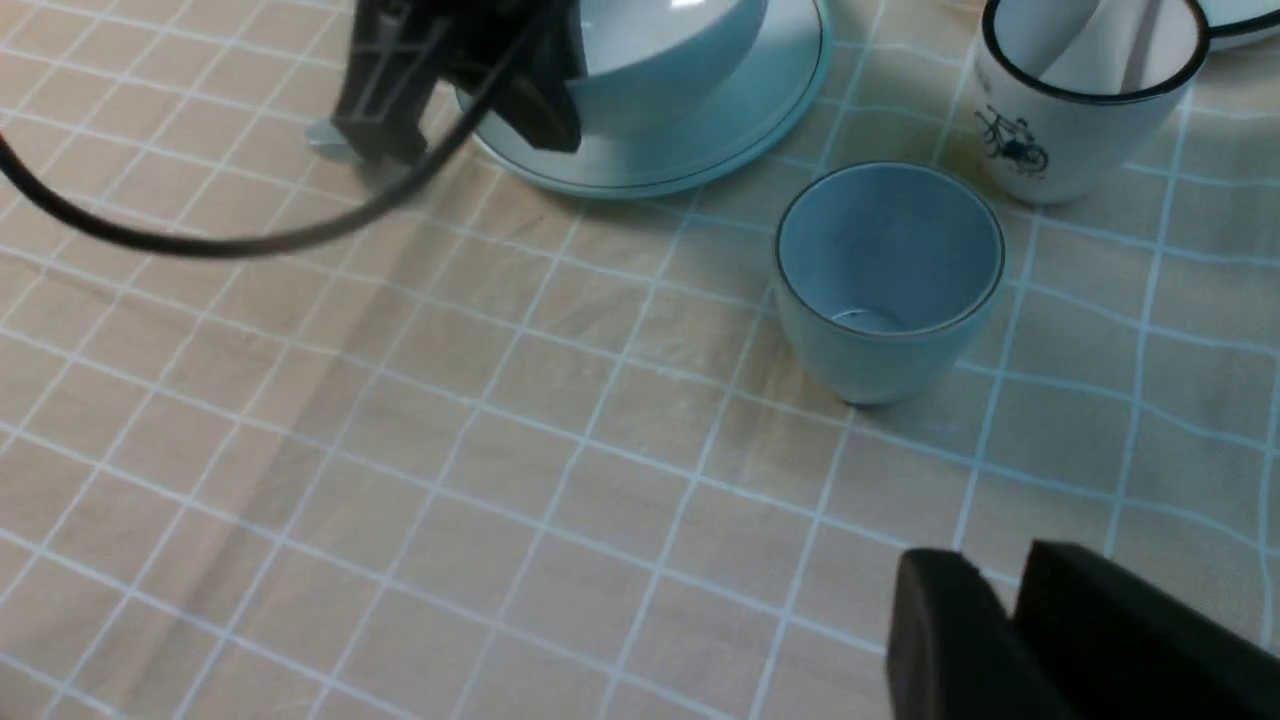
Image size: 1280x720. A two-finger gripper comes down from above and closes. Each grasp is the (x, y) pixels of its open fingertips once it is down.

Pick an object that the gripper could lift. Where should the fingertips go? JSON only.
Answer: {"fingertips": [[754, 280], [1014, 313]]}

